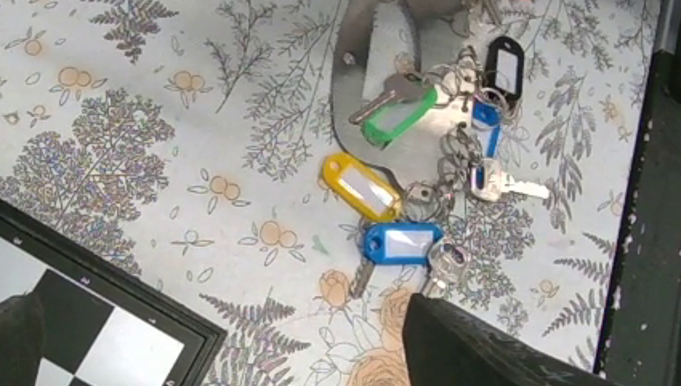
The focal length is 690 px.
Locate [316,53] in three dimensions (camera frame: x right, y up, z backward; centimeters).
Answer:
(-1.5, 7.9, -40.0)

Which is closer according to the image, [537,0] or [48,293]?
[48,293]

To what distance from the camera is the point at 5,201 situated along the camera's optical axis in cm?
31.4

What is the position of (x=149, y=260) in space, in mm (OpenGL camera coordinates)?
(-95, -33, -331)

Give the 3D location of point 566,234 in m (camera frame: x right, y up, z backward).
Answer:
(0.128, -0.025, -0.424)

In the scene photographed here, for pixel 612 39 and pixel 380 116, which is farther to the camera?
pixel 612 39

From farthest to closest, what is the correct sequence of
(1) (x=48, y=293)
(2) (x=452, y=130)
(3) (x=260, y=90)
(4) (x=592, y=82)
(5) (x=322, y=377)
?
(4) (x=592, y=82), (2) (x=452, y=130), (3) (x=260, y=90), (5) (x=322, y=377), (1) (x=48, y=293)

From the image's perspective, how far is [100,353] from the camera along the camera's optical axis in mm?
291

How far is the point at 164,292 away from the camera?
32.9 cm

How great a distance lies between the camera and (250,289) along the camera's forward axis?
345mm

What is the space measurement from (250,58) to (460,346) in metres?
0.29

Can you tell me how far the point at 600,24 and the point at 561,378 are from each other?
1.399ft

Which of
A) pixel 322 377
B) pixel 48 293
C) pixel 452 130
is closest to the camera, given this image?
pixel 48 293

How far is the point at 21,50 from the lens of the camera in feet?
1.11

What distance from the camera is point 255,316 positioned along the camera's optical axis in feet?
1.12

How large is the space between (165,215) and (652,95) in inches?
12.77

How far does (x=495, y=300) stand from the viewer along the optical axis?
1.294 ft

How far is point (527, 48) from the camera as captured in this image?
0.46 meters

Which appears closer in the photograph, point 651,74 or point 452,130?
point 452,130

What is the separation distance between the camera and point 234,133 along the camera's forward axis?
36.7cm

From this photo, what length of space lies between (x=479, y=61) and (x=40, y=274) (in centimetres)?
28.5

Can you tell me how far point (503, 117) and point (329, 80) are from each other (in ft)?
0.36

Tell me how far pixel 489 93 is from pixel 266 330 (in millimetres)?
198
